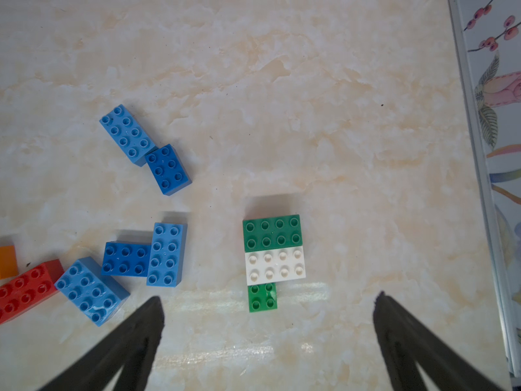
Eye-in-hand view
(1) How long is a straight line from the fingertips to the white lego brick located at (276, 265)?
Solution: approximately 14.4 cm
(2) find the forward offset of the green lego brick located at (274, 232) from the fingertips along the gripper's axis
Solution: approximately 13.4 cm
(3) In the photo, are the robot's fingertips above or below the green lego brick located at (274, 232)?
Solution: below
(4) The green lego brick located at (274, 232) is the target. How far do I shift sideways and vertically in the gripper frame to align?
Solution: right 0.2 cm, down 6.0 cm
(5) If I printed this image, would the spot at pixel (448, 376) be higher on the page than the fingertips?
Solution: no
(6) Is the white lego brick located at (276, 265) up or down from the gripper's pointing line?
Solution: down
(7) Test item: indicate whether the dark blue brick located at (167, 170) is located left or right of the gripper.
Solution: left
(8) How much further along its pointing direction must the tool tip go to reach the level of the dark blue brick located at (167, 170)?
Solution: approximately 17.7 cm
